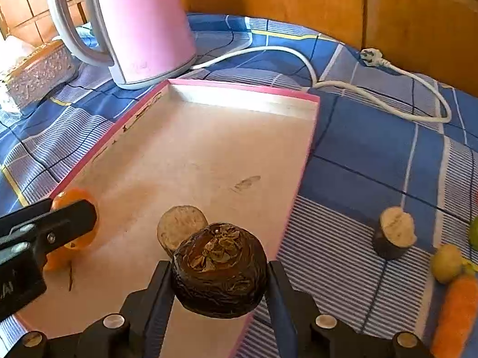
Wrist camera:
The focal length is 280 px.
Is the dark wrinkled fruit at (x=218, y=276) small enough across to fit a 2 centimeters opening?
no
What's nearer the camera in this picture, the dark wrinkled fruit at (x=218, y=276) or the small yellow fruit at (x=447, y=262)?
It looks like the dark wrinkled fruit is nearer.
